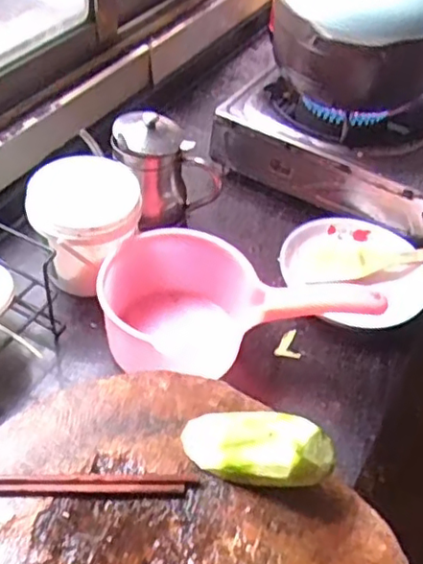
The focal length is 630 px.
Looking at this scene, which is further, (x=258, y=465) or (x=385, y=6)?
(x=385, y=6)

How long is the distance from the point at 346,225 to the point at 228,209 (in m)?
0.170

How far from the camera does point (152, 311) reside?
2.460 ft

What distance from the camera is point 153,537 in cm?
50.6

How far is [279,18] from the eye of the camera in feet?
2.625

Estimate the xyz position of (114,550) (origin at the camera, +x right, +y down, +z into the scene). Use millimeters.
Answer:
(-76, 211, 497)

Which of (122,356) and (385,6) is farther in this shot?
(385,6)

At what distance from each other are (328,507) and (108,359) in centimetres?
29.6

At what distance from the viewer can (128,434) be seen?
56.0 centimetres

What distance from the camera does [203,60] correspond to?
43.11 inches

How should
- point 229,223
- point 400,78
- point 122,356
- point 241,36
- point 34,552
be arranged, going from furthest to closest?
point 241,36 → point 229,223 → point 400,78 → point 122,356 → point 34,552

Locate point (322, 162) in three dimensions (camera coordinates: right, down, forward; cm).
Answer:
(14.7, -15.8, 82.9)

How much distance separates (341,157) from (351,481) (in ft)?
1.330

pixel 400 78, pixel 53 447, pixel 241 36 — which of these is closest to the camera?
pixel 53 447

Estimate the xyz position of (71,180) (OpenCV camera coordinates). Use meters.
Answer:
(-0.157, -0.114, 0.701)

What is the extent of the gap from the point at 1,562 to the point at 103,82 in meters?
0.679

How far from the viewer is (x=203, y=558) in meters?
0.496

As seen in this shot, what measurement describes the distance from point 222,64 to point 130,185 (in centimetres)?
51.5

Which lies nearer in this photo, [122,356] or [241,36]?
[122,356]

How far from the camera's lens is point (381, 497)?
1340mm

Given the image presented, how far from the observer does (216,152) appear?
35.80 inches

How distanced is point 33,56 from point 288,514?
63.2 cm

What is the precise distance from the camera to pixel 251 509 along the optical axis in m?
0.524
